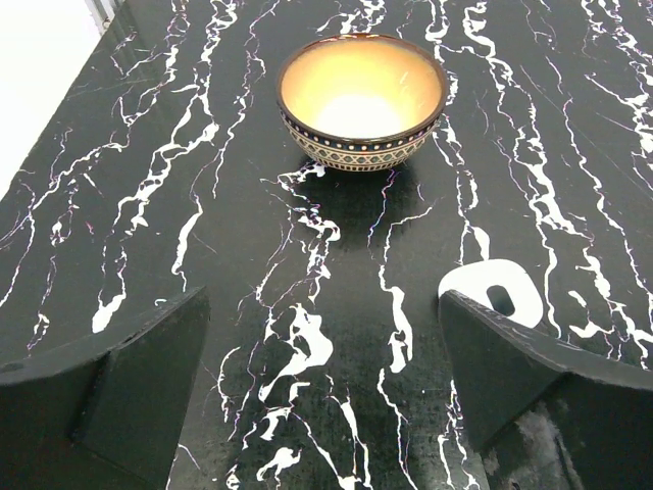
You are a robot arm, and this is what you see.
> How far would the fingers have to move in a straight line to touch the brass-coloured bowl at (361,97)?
200 mm
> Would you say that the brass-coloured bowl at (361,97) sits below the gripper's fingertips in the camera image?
no
